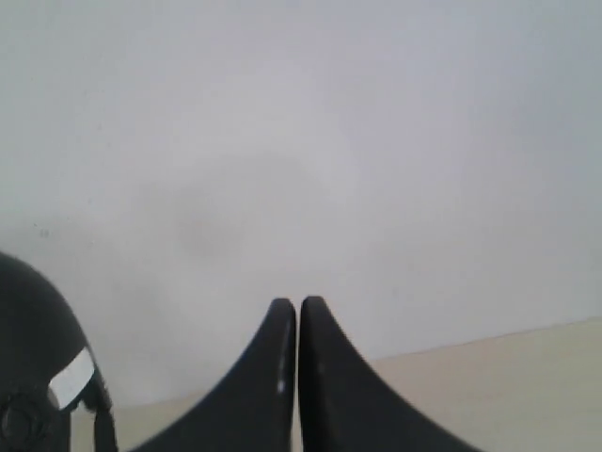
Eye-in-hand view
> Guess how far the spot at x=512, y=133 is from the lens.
That's 585 millimetres.
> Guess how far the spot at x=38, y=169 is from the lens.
That's 665 millimetres.
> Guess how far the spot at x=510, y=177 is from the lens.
That's 604 millimetres.
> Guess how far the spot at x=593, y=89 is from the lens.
That's 558 millimetres.
